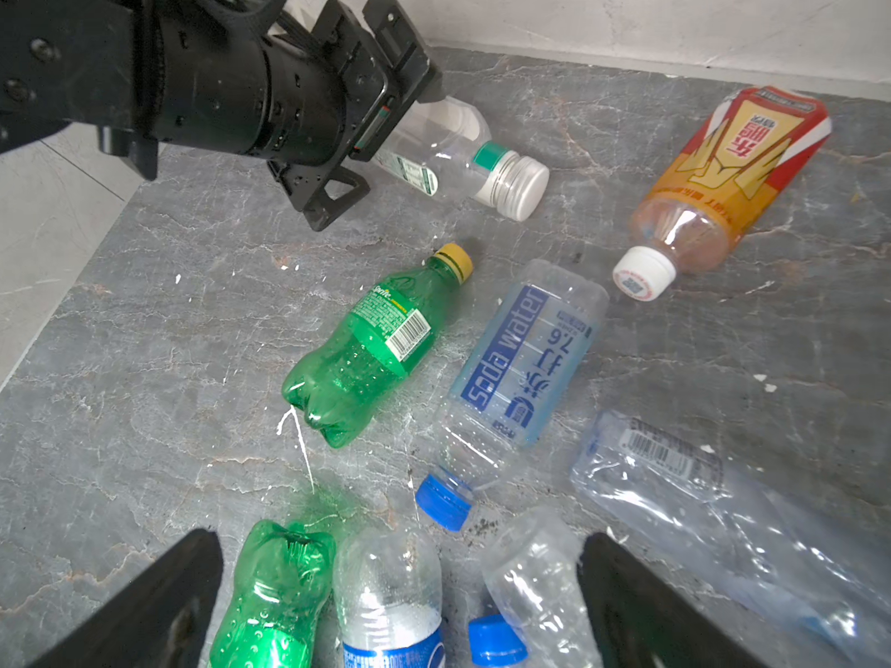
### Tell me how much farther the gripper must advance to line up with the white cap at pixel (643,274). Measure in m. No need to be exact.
0.15 m

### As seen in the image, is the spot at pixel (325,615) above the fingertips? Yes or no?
no

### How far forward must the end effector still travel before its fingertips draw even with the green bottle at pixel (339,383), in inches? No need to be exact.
5 in

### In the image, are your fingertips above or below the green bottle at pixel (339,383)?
below

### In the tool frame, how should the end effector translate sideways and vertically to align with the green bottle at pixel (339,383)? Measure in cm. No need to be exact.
4 cm to the left, then 5 cm down

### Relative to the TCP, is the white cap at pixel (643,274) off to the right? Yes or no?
yes

